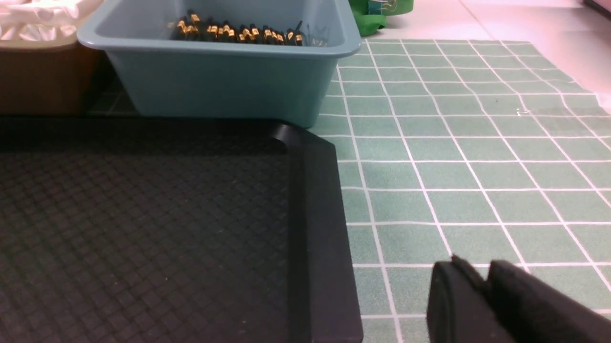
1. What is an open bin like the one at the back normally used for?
It is used for holding and storing things.
2. Depth reading at the spot at pixel (272, 75)? (Unit: centimeters)
36.6
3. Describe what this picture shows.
A pale green tiled surface with white grout holds a flat black item on the left and a blue-grey bin with small dark things in it at the back, with part of a dark gripper at the lower right.
4. Where along the depth axis is the spot at pixel (147, 228), counting from the camera? (Unit: centimeters)
30.4
5. i need the depth for the counter at (467, 190)
(Unit: centimeters)
35.1
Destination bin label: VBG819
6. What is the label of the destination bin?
VBG819
